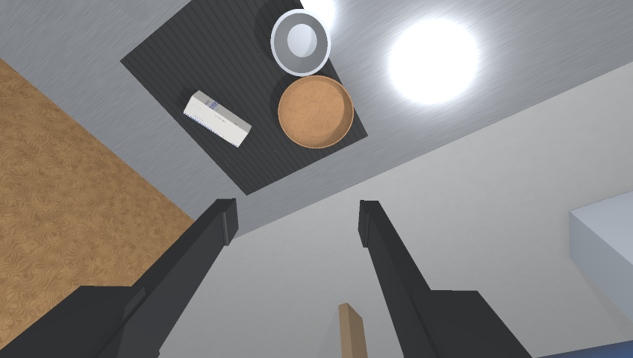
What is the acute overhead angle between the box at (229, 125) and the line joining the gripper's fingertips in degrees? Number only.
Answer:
39
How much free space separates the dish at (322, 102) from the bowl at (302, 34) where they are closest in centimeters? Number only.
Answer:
0.8
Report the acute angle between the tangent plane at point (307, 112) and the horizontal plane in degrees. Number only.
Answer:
0
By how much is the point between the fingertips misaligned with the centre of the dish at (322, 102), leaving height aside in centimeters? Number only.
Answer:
5.9
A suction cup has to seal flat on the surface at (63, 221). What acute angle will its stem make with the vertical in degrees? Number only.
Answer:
90
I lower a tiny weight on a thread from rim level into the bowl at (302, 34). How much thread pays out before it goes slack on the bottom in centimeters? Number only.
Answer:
3.8
